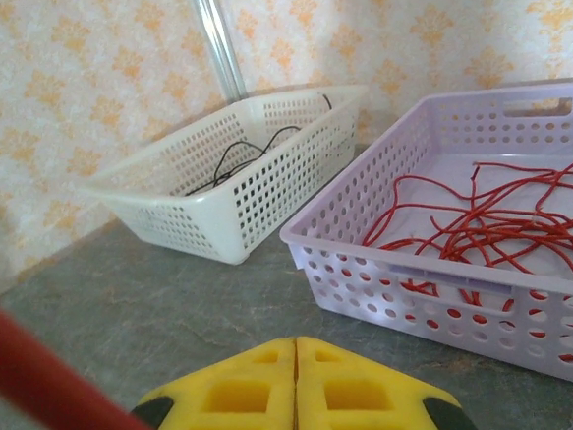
Say the depth of the spot at (181, 335).
a: 87.4 cm
b: 21.9 cm
c: 55.1 cm
d: 34.8 cm
Answer: d
Work out which of the spot at (551, 49) and the spot at (213, 143) is closer to the camera.
a: the spot at (213, 143)
b: the spot at (551, 49)
Answer: b
Compute the norm of the vector from the spot at (181, 335) to the spot at (55, 264).
a: 11.5 cm
b: 6.9 cm
c: 31.5 cm
d: 19.0 cm
Answer: c
What is the depth value of the spot at (245, 255)?
a: 342.9 cm
b: 169.9 cm
c: 84.2 cm
d: 41.7 cm
Answer: d
which one is more distant the spot at (560, 406) or the spot at (55, 264)
a: the spot at (55, 264)
b: the spot at (560, 406)
Answer: a
